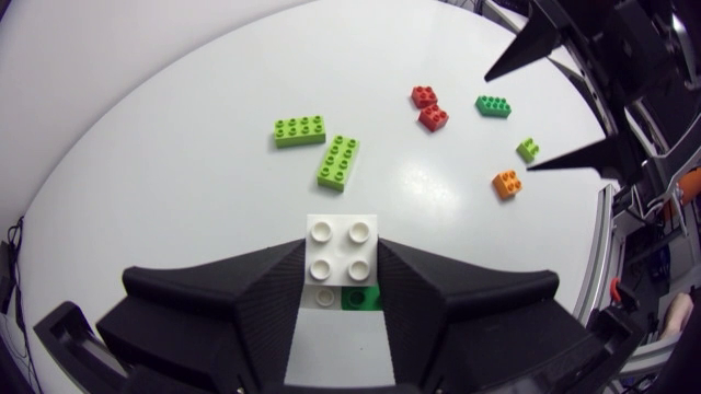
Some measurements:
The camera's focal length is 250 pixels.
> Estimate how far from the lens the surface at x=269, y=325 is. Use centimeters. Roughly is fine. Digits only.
6
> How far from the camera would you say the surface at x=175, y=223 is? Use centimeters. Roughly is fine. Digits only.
25
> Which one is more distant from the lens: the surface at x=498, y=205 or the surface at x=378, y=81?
surface at x=378, y=81
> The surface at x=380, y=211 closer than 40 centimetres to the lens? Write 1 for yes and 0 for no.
1
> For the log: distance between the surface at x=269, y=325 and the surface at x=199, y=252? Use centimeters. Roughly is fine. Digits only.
23
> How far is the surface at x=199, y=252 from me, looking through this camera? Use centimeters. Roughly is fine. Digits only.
24
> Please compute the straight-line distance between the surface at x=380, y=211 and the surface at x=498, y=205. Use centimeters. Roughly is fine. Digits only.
16
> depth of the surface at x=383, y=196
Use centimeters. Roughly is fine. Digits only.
28
